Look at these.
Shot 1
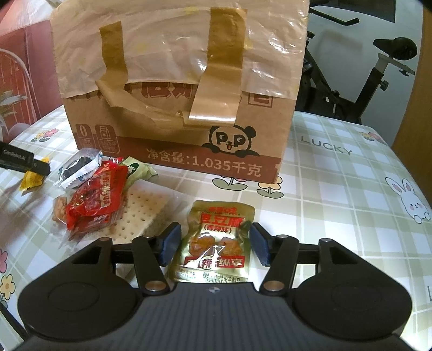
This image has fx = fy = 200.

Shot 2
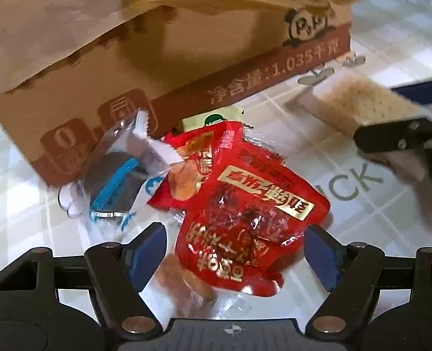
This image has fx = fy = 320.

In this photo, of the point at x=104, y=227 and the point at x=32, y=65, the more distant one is the point at x=104, y=227.
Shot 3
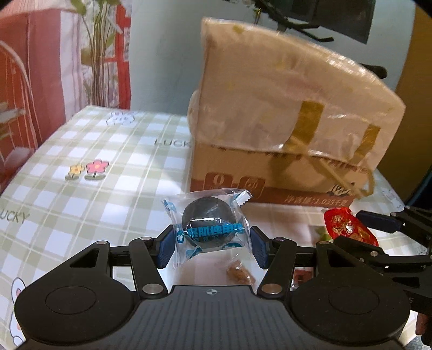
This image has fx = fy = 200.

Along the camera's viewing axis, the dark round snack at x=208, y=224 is 13.9 cm out.
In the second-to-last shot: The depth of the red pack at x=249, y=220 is 16.5 cm.
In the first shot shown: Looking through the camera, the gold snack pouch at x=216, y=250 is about 12.3 cm away.
